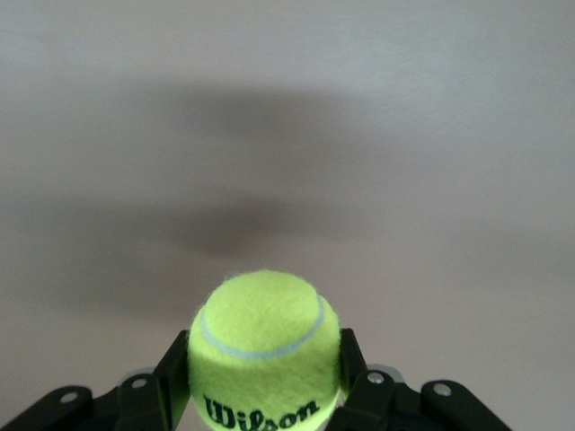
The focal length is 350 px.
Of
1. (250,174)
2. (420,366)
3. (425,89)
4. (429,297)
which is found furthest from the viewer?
(420,366)

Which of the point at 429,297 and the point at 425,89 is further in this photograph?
the point at 429,297

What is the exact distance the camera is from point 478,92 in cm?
27.7

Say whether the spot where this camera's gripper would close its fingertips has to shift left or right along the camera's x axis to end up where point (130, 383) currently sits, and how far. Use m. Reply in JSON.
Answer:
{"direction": "left", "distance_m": 0.040}

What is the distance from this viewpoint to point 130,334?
15.30 inches

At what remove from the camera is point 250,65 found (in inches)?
11.23

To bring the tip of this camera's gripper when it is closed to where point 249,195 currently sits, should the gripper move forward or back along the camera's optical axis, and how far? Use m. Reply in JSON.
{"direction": "forward", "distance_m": 0.159}

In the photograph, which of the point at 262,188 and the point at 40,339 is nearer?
the point at 262,188

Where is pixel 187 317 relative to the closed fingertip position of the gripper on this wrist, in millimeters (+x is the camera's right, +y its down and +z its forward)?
(-100, 49, 210)

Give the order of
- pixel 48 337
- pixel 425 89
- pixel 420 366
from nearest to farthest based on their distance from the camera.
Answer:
pixel 425 89 → pixel 420 366 → pixel 48 337

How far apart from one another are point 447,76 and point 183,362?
0.908 ft

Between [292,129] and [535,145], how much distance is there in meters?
0.203

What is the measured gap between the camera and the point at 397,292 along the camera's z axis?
0.342 meters

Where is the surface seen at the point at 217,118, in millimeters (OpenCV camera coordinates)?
(-62, -86, 302)

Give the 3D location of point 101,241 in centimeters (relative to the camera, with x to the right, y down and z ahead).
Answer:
(-19.1, 2.5, 35.1)

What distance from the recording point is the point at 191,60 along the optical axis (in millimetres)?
288

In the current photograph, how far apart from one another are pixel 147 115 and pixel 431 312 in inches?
12.91

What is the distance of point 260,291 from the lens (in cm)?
13.5

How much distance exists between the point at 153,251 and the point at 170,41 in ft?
0.642

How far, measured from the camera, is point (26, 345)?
407 millimetres

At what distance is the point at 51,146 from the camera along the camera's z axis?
323 millimetres

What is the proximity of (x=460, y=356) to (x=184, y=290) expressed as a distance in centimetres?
29.7

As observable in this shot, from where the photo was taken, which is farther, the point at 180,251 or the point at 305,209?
the point at 180,251

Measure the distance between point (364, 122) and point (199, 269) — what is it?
0.213 meters

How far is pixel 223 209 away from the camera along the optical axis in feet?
1.083

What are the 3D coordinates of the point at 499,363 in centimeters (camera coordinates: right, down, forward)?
(21.9, 15.3, 36.0)

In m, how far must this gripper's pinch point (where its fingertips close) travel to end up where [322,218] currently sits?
0.176
